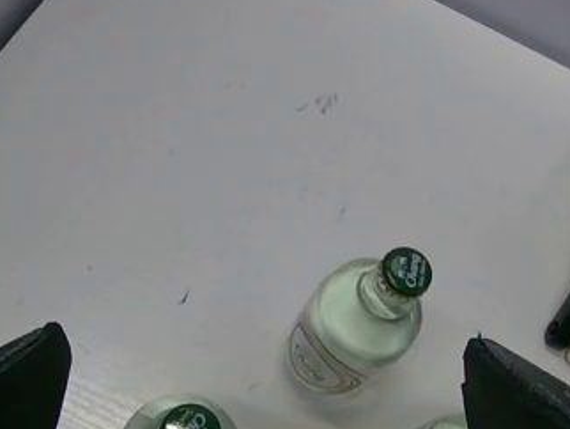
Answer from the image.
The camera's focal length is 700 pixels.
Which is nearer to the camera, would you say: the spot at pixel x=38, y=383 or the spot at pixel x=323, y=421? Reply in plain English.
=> The spot at pixel x=38, y=383 is the nearer one.
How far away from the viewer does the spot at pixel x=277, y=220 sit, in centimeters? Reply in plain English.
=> 54.1 cm.
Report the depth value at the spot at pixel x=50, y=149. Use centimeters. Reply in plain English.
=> I'd estimate 52.8 cm.
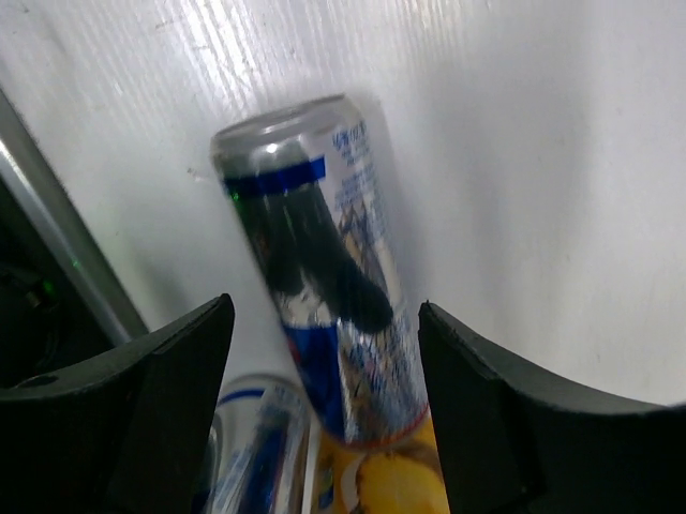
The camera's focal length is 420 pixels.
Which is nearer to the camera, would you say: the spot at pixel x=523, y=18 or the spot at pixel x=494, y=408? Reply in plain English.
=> The spot at pixel x=494, y=408 is the nearer one.
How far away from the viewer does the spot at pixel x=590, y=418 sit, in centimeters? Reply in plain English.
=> 4.6 cm.
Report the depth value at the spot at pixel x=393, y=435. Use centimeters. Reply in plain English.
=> I'd estimate 17.1 cm.
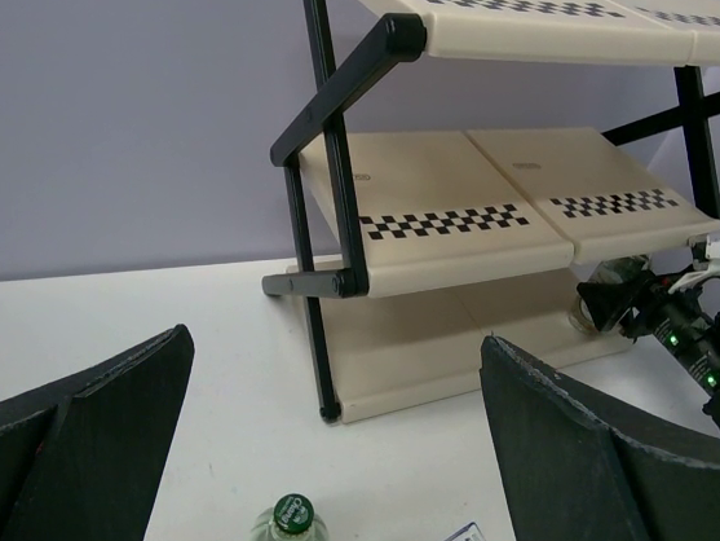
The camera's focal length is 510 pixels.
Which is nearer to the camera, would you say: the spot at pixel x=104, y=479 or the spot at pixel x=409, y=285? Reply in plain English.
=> The spot at pixel x=104, y=479 is the nearer one.
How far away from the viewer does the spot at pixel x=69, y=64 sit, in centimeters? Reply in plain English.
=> 52.1 cm.
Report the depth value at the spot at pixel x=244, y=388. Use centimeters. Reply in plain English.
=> I'd estimate 59.2 cm.
